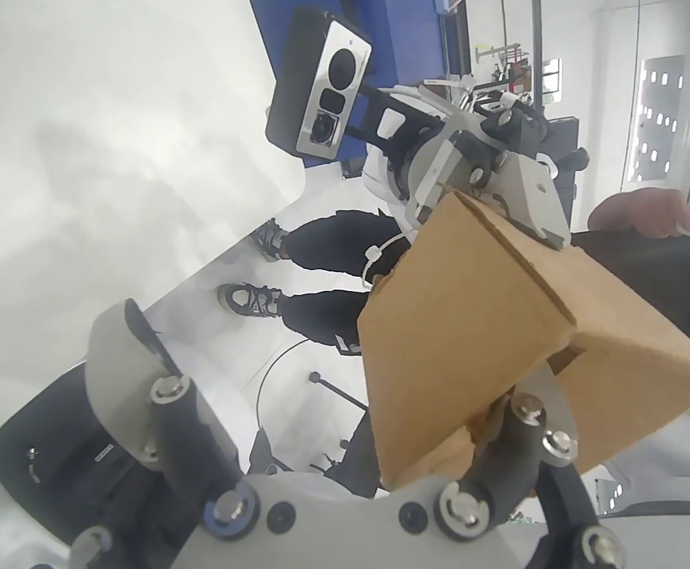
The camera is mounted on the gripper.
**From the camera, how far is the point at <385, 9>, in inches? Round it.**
Roughly 20 in from the viewpoint.

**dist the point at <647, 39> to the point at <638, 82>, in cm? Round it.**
roughly 68 cm

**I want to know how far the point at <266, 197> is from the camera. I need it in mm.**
Its depth is about 491 mm.

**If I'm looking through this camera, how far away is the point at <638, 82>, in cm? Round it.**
I'd estimate 496 cm.

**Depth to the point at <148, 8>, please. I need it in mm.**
I'd estimate 330 mm.

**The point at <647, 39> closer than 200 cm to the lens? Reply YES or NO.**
NO

